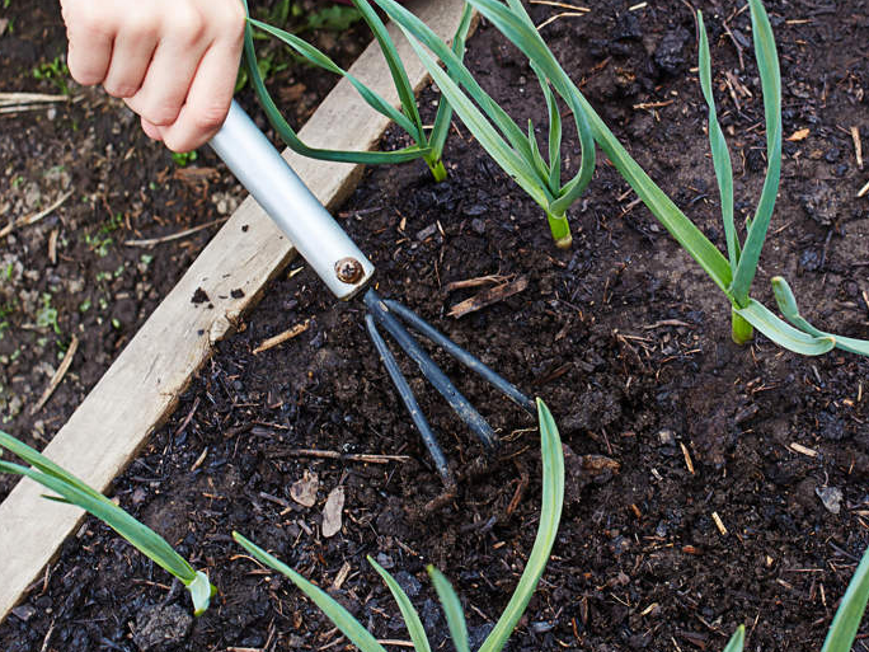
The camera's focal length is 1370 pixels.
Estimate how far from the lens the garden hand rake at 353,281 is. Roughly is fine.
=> 61 centimetres
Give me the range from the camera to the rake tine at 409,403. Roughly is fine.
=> 64 centimetres
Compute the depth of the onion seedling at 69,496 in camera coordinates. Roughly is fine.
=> 55 centimetres
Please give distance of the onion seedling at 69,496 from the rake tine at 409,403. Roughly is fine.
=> 16 centimetres
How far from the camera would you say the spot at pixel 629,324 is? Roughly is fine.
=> 70 centimetres
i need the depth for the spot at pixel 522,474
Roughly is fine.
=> 66 centimetres
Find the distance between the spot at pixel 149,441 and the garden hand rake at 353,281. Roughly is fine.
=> 17 centimetres
